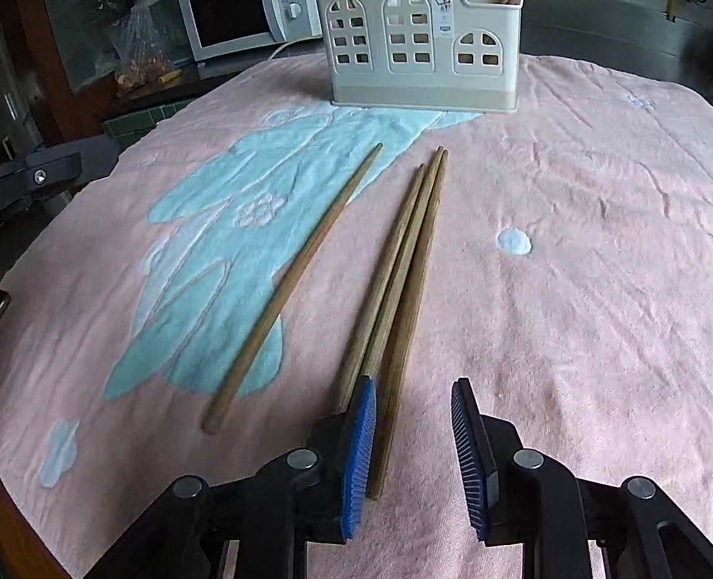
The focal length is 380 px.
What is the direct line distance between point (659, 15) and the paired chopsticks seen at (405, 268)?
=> Around 1127 millimeters.
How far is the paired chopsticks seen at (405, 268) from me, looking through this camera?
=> Around 196 millimeters.
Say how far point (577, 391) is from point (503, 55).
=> Around 289 millimeters.
